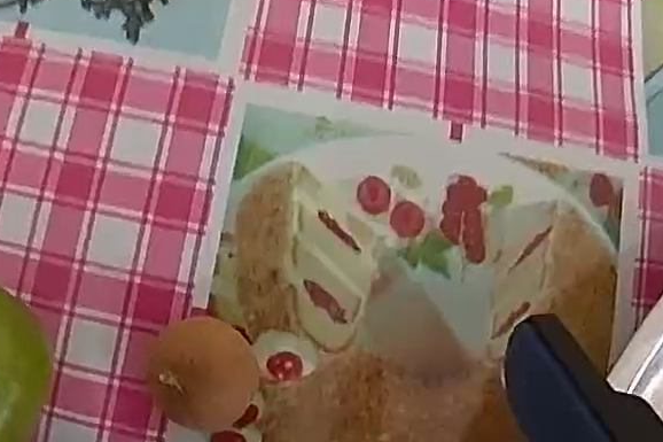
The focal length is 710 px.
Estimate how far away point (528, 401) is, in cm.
10.0
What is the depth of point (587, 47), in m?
0.20
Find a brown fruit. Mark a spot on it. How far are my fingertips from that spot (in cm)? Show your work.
Where the fingertips would meet: pixel (237, 312), depth ≈ 13.1 cm
Brown fruit: pixel (201, 371), depth ≈ 14.4 cm
Forward = object depth − fingertip depth = 14.4 − 13.1 = 1.3 cm
Right of the fingertips ≈ -0.8 cm
Down from the fingertips ≈ 1.7 cm
Total distance = √(forward² + right² + down²) = √(1.3² + (-0.8)² + 1.7²) = 2.3 cm
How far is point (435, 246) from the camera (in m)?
0.18
